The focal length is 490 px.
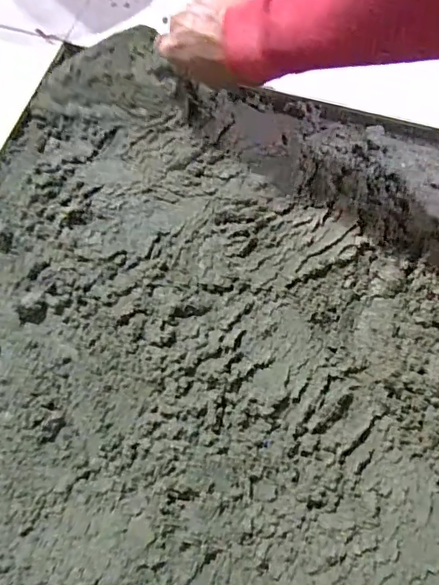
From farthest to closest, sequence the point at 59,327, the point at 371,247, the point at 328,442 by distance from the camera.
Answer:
the point at 59,327, the point at 371,247, the point at 328,442

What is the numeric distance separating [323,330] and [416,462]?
0.139 meters

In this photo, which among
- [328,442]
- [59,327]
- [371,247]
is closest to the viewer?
[328,442]

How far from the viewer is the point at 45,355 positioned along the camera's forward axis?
0.511 meters

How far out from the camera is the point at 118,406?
0.480 m

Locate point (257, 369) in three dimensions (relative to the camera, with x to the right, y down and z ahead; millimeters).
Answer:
(40, 68, 452)

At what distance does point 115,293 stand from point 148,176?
0.134 meters

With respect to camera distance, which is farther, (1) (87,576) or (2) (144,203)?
(2) (144,203)

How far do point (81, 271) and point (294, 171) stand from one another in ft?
0.783

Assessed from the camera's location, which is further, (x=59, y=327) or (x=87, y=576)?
(x=59, y=327)

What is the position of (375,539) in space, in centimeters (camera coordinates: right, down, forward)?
(12.9, 19.8, 38.6)

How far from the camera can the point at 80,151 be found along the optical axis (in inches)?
22.81

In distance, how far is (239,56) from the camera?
420 mm

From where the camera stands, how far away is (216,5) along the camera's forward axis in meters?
0.450

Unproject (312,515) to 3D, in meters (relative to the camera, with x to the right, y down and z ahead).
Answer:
(0.082, 0.185, 0.410)

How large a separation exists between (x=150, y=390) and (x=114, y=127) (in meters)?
0.302

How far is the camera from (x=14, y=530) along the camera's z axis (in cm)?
46.9

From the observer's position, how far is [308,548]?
40.1cm

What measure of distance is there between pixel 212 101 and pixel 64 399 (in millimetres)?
350

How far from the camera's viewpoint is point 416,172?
0.505 m

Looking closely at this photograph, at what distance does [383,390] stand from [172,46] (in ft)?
1.226

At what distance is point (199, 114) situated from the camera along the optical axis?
0.562 metres

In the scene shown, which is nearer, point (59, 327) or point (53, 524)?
point (53, 524)
